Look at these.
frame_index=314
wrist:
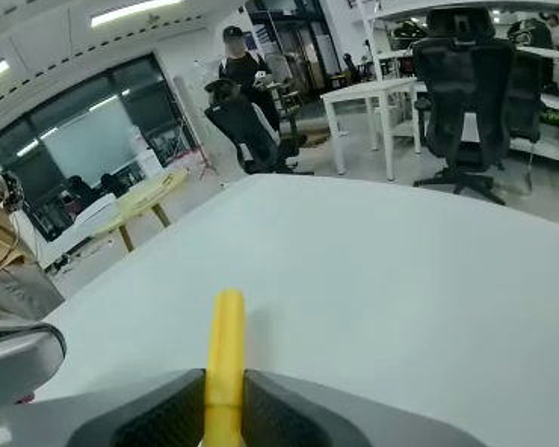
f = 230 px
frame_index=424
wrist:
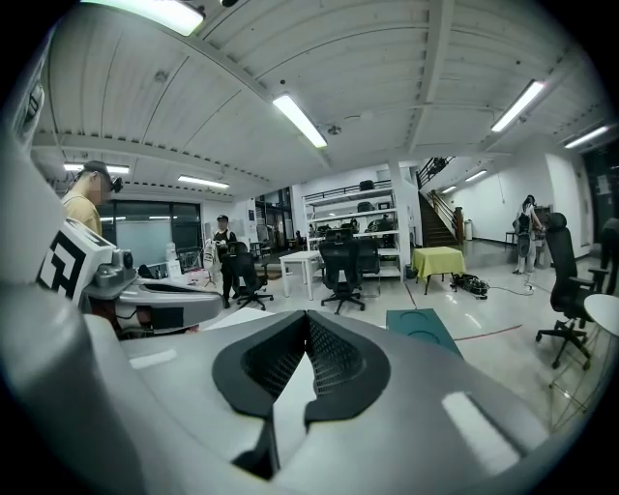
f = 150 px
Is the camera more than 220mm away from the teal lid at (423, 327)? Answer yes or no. Yes
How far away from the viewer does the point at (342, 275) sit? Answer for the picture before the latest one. 162mm
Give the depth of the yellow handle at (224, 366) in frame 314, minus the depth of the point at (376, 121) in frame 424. -1857mm
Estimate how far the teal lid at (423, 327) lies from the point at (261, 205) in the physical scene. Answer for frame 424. 6401mm
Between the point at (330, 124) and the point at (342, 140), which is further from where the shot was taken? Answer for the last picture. The point at (342, 140)
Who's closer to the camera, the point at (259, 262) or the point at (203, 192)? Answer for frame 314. The point at (259, 262)
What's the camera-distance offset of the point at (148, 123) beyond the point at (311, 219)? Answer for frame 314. 3813mm
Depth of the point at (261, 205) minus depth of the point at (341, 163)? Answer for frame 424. 2558mm
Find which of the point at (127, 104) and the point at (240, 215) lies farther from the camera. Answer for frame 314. The point at (127, 104)
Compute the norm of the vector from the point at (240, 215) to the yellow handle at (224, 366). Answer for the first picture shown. 216mm
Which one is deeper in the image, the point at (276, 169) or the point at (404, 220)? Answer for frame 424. The point at (276, 169)
